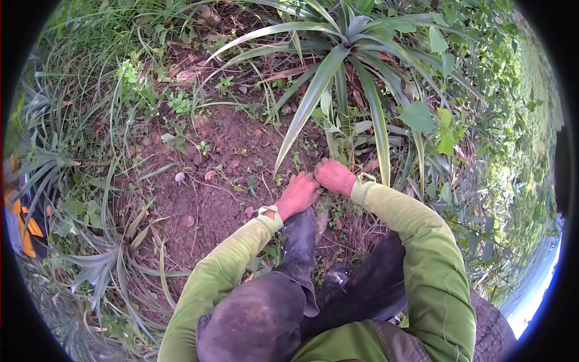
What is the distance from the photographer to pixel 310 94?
0.34 m

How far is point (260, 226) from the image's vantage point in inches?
16.41

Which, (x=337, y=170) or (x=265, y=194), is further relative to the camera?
(x=265, y=194)

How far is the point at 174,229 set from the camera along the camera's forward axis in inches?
20.11

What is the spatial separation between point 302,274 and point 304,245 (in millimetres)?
92

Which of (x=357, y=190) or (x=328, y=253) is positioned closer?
(x=357, y=190)

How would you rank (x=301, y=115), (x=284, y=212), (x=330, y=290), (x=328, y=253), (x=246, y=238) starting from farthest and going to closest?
(x=328, y=253) → (x=330, y=290) → (x=284, y=212) → (x=246, y=238) → (x=301, y=115)

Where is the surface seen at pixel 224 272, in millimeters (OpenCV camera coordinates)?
(-131, 210, 331)

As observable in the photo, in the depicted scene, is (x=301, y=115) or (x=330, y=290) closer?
(x=301, y=115)

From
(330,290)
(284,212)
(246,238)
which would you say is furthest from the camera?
(330,290)

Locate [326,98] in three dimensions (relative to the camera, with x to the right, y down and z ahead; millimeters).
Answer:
(109, -207, 477)

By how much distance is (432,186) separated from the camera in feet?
1.75

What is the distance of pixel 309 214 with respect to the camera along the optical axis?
0.53 m

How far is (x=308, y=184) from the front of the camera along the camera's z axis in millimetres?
493

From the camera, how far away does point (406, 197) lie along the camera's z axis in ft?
1.07

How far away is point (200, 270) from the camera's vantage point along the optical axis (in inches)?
12.17

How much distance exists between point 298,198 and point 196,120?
38.4 centimetres

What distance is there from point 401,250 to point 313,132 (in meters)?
0.48

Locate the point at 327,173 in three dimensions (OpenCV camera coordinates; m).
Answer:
(0.111, 0.002, 0.504)

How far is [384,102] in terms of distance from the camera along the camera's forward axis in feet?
2.02

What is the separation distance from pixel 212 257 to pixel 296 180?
12.03 inches

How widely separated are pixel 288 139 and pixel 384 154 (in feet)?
1.00

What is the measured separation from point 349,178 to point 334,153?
11.1 cm
